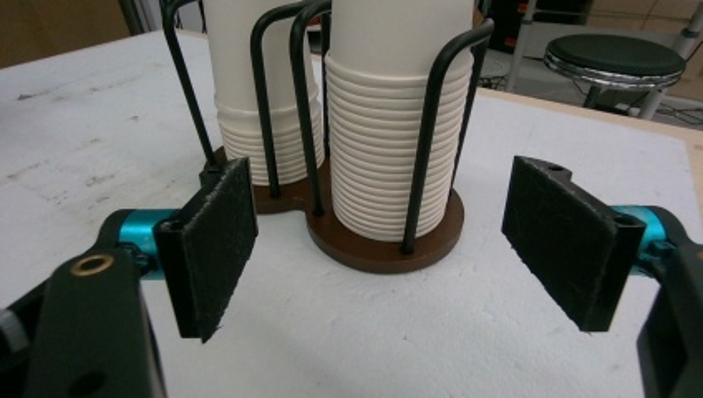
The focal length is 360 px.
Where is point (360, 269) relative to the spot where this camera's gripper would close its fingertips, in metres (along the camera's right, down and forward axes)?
(-0.003, 0.035, 0.100)

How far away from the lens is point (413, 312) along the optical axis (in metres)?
0.192

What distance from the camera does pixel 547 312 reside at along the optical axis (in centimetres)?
19.0

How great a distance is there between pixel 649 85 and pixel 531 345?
97.8 cm

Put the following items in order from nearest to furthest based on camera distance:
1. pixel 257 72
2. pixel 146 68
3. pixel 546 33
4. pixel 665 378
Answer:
pixel 665 378
pixel 257 72
pixel 146 68
pixel 546 33

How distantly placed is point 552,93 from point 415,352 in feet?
7.190

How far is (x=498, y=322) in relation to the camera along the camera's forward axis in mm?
187

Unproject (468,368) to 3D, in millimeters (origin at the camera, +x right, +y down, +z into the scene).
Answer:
(55, 80, 167)

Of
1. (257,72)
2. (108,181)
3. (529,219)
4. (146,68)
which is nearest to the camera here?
(529,219)

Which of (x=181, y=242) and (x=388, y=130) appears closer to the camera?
(x=181, y=242)

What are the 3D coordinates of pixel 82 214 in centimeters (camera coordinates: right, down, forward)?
(-19.3, 1.2, 25.6)

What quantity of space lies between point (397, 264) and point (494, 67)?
2311 millimetres

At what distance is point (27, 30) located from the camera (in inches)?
56.02

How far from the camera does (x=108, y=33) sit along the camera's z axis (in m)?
1.699

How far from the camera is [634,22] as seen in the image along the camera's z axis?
5.636 ft

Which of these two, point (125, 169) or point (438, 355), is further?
point (125, 169)

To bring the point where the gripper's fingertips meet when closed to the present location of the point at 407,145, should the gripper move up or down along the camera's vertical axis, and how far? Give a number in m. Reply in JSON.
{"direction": "up", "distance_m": 0.033}

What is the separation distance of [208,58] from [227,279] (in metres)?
0.536

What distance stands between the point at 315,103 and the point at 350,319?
0.147 metres

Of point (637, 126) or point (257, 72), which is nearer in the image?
point (257, 72)

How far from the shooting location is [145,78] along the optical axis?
0.473 m

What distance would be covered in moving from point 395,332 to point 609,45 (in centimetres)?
112.8

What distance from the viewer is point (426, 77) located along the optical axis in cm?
16.2

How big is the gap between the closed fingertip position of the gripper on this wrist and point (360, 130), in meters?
0.078

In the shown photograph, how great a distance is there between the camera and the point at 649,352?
0.070m

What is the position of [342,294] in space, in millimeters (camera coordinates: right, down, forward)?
(-5, 53, 201)

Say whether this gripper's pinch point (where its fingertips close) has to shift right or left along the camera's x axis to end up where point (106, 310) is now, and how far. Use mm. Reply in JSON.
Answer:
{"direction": "left", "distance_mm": 47}
